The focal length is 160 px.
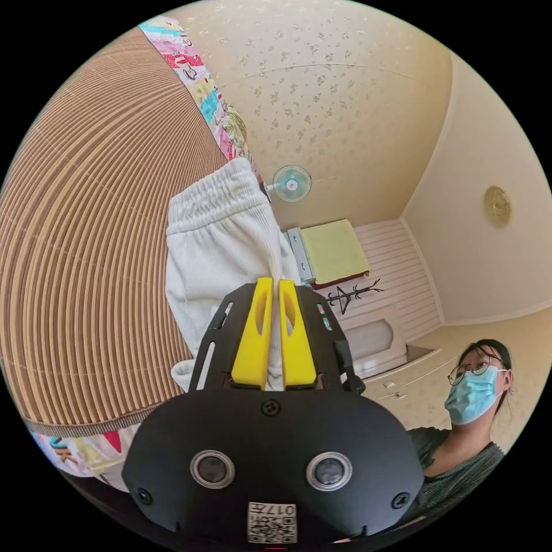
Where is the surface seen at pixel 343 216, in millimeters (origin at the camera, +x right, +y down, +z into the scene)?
(1208, -1214, 2757)

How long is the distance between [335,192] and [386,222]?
5.821 ft

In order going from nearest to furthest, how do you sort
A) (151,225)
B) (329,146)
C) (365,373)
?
(151,225) < (329,146) < (365,373)

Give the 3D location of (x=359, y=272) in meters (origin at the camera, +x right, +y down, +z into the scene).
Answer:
(1.380, -0.156, 2.574)

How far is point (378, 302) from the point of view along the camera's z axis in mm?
2723

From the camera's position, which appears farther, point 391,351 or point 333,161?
point 391,351

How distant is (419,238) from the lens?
261.9 cm

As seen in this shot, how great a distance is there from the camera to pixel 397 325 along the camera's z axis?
8.321 ft

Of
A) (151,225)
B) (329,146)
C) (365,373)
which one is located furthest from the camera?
(365,373)

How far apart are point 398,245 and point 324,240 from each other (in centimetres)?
175.1

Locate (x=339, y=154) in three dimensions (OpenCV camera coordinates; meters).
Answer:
(0.741, -1.546, 1.544)

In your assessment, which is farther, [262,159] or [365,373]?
[365,373]

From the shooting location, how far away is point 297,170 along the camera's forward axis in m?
1.44

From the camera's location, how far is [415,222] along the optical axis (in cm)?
256.9

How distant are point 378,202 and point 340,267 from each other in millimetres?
1457

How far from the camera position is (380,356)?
2.46 m

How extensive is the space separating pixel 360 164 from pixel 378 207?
1257 mm

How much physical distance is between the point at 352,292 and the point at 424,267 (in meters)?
1.94

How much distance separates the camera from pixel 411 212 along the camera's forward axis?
256.6 centimetres

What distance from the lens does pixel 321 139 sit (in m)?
1.35

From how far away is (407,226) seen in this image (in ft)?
9.42

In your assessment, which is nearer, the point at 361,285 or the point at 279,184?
the point at 279,184

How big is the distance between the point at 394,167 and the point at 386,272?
1.95 meters
